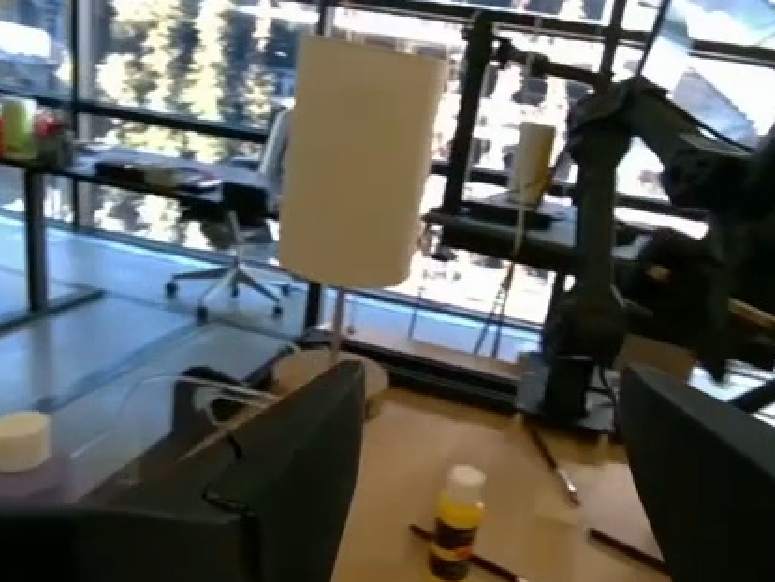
> Relative to the hand, does the lilac bottle located at <19, 476> fall on the left or right?
left
> how far from the white cap located at <19, 438> are the gripper tips right now
Use m. Round it. Number only.
0.31
> Does the yellow bottle located at <459, 502> lie closer than 0.29 m to the tips of the claw?
No
> What distance along the pointing axis separates the jaws from the lilac bottle located at <19, 476> (m)? Round it. Number only.
0.16
> My camera shows the lilac bottle located at <19, 476>; should I move up or down in this frame to point straight at it?
down
